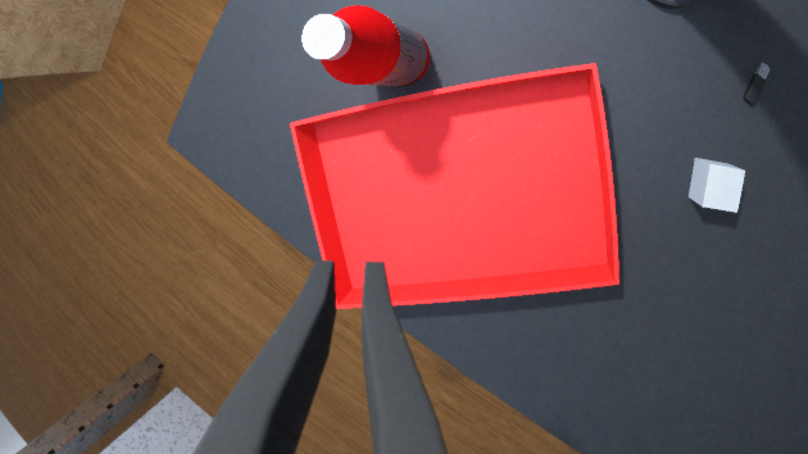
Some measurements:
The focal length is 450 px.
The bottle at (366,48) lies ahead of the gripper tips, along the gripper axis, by 19.0 centimetres.
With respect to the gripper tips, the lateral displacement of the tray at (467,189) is 9.8 centimetres right.
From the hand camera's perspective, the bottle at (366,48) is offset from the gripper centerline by 7.8 centimetres up.
